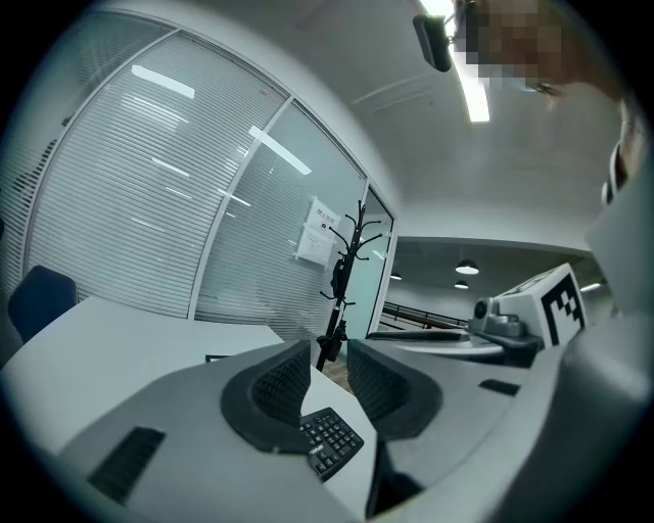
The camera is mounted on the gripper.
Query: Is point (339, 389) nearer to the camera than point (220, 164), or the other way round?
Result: point (339, 389)
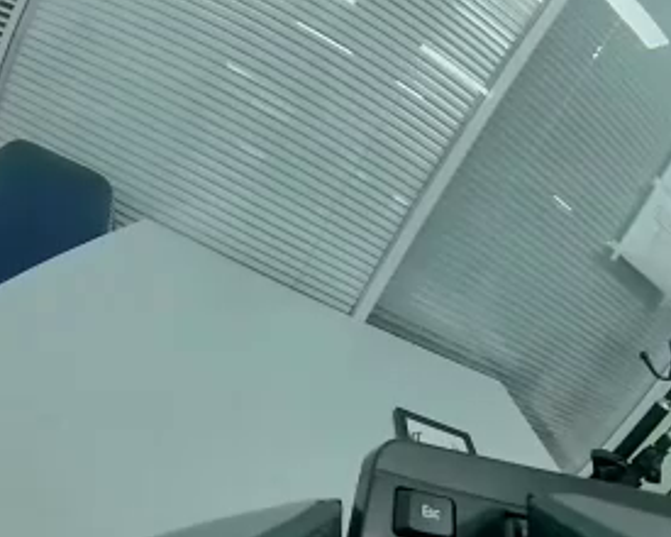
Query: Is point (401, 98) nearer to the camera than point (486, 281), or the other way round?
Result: point (401, 98)
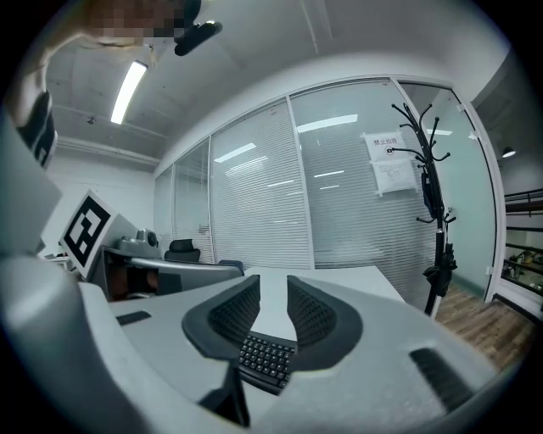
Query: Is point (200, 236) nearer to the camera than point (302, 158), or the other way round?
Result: point (302, 158)
